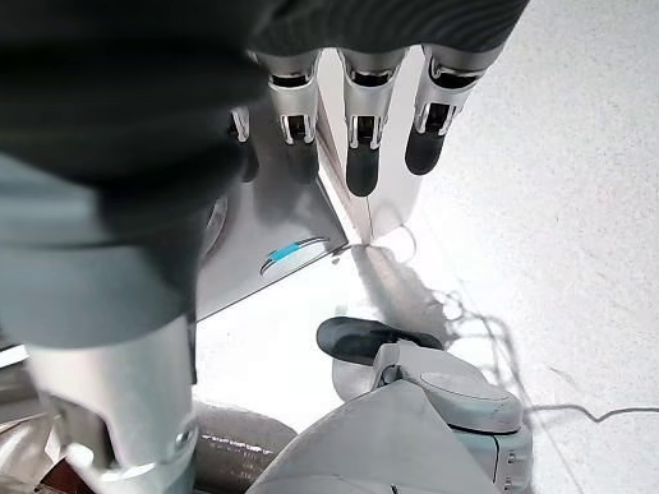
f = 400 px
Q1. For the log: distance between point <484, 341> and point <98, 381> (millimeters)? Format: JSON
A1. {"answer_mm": 611}

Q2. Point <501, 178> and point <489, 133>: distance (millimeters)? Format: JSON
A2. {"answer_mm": 77}

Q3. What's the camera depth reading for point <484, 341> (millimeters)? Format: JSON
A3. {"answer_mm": 602}

